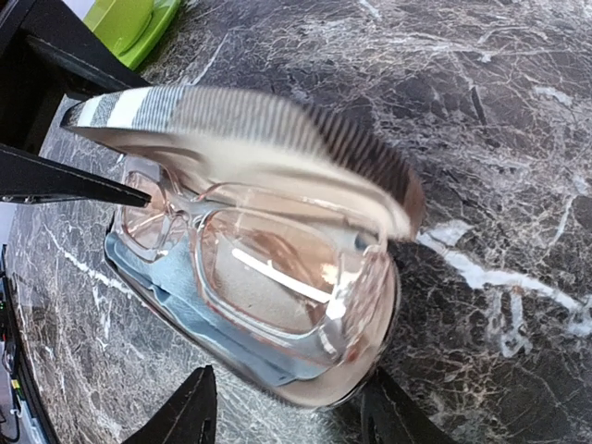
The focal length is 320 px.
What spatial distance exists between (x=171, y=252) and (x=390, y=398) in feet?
0.309

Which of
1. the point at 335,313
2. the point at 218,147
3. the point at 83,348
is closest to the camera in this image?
the point at 218,147

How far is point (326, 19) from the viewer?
0.469 ft

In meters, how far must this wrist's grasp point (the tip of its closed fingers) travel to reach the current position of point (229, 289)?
0.037

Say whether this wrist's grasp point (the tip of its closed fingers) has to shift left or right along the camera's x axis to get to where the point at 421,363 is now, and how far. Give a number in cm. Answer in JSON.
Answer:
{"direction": "right", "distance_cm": 4.4}

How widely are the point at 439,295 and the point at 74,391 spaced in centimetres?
29.0

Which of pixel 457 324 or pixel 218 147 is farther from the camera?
pixel 457 324

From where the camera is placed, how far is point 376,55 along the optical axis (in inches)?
4.87

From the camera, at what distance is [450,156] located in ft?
0.329

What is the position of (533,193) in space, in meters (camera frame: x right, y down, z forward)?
(0.081, -0.010, 0.083)

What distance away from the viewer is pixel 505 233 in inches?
3.38

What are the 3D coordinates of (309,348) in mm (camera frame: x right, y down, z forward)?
(6, 37, 89)

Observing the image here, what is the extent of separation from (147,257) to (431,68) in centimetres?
14.2

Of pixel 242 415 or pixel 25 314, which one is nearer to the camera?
pixel 242 415

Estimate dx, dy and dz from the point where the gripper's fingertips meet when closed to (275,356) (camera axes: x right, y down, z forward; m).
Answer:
(-0.004, -0.010, 0.001)

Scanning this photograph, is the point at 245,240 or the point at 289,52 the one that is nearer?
the point at 245,240

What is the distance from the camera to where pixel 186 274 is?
4.51 inches

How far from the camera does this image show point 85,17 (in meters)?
0.258

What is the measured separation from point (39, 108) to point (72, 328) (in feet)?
0.630

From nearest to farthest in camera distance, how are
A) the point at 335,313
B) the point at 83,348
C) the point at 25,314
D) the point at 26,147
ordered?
the point at 335,313 < the point at 26,147 < the point at 83,348 < the point at 25,314

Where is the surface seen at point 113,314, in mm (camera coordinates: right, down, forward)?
(-118, 62, 187)

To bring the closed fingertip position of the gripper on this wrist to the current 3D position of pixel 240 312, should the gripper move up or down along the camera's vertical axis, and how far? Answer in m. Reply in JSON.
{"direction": "up", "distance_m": 0.023}

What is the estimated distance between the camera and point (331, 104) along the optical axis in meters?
0.130

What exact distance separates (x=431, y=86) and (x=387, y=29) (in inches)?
1.60

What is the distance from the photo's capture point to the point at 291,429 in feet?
0.356

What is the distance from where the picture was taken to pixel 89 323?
8.05 inches
